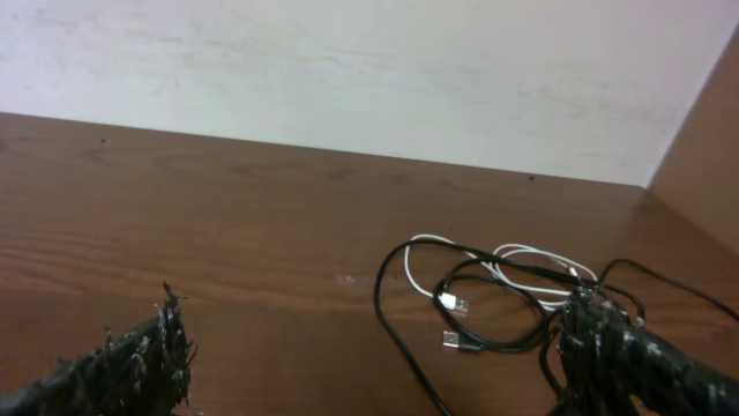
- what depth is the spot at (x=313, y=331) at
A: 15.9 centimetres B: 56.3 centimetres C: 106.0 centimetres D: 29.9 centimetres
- D
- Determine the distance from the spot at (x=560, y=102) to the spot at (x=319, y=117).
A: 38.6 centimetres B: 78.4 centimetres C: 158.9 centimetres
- A
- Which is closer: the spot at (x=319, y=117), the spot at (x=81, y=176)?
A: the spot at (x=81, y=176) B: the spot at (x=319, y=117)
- A
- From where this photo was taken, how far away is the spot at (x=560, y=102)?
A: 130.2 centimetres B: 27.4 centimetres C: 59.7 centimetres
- C
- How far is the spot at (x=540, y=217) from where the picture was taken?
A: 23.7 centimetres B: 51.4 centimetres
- B
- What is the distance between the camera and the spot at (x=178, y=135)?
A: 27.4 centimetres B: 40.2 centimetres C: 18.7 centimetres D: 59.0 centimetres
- D
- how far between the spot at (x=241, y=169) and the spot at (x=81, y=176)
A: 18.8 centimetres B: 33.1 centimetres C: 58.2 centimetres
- A
